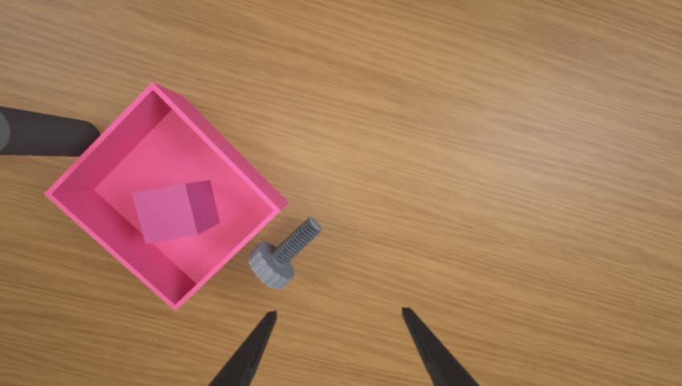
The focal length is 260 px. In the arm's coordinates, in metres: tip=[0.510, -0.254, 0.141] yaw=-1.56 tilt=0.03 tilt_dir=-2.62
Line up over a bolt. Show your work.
Bolt: pixel (277, 259)
Where the gripper would land: (336, 251)
Error right in the picture ≈ -0.046 m
Error up in the picture ≈ 0.004 m
Picture right, in the arm's axes = (cos(yaw), sin(yaw)) = (cos(-1.56), sin(-1.56)) = (0.011, -1.000)
Picture up, in the arm's axes = (-sin(yaw), cos(yaw)) = (1.000, 0.011)
Move = error right * picture right + error up * picture up = -0.046 * (0.011, -1.000) + 0.004 * (1.000, 0.011) = (0.003, 0.046) m
New position = tip + move = (0.510, -0.254) + (0.003, 0.046) = (0.513, -0.208) m
Length of the move = sqrt(0.003^2 + 0.046^2) = 0.046 m
Lined up already (within 0.02 m)? 0.046 >= 0.02, so no
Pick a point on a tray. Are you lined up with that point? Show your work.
Tray: pixel (158, 162)
Where the gripper would land: (336, 251)
Error right in the picture ≈ -0.143 m
Error up in the picture ≈ 0.081 m
Picture right, in the arm's axes = (cos(yaw), sin(yaw)) = (cos(-1.56), sin(-1.56)) = (0.011, -1.000)
Picture up, in the arm's axes = (-sin(yaw), cos(yaw)) = (1.000, 0.011)
Move = error right * picture right + error up * picture up = -0.143 * (0.011, -1.000) + 0.081 * (1.000, 0.011) = (0.079, 0.144) m
New position = tip + move = (0.510, -0.254) + (0.079, 0.144) = (0.589, -0.110) m
Length of the move = sqrt(0.079^2 + 0.144^2) = 0.164 m
Lined up (within 0.02 m)? 0.164 >= 0.02, so no
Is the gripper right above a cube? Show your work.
Cube: pixel (176, 211)
Where the gripper would land: (336, 251)
Error right in the picture ≈ -0.111 m
Error up in the picture ≈ 0.046 m
Picture right, in the arm's axes = (cos(yaw), sin(yaw)) = (cos(-1.56), sin(-1.56)) = (0.011, -1.000)
Picture up, in the arm's axes = (-sin(yaw), cos(yaw)) = (1.000, 0.011)
Move = error right * picture right + error up * picture up = -0.111 * (0.011, -1.000) + 0.046 * (1.000, 0.011) = (0.045, 0.112) m
New position = tip + move = (0.510, -0.254) + (0.045, 0.112) = (0.555, -0.142) m
Length of the move = sqrt(0.045^2 + 0.112^2) = 0.121 m
Lined up (within 0.02 m)? 0.121 >= 0.02, so no
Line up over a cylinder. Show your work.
Cylinder: pixel (43, 134)
Where the gripper would land: (336, 251)
Error right in the picture ≈ -0.188 m
Error up in the picture ≈ 0.099 m
Picture right, in the arm's axes = (cos(yaw), sin(yaw)) = (cos(-1.56), sin(-1.56)) = (0.011, -1.000)
Picture up, in the arm's axes = (-sin(yaw), cos(yaw)) = (1.000, 0.011)
Move = error right * picture right + error up * picture up = -0.188 * (0.011, -1.000) + 0.099 * (1.000, 0.011) = (0.097, 0.189) m
New position = tip + move = (0.510, -0.254) + (0.097, 0.189) = (0.607, -0.065) m
Length of the move = sqrt(0.097^2 + 0.189^2) = 0.212 m
Lined up already (within 0.02 m)? 0.212 >= 0.02, so no
